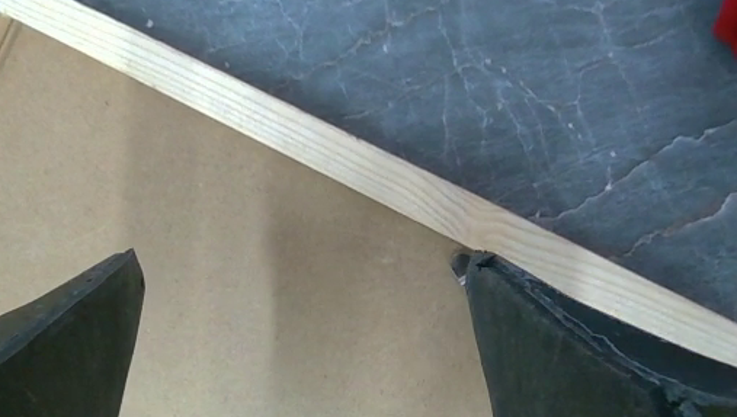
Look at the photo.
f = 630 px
- The backing board at 278,308 is how far from the camera in centimeters? Number only.
= 20.8
- How far away from the viewer does the point at 682,382 sit in centimeters? Number only.
= 7.8
- Quick one: depth of the point at 654,154 in centimeters? Number only.
= 19.7
- How far away does the point at 663,166 sit from the point where this was shot in centimeters? Number only.
= 19.7
- Could you estimate how far the point at 729,144 is from the camera in centimeters? Number only.
= 19.5
- How much distance lies between the point at 239,67 and the backing board at 278,308, point to point in centimeters? Number only.
= 8.4
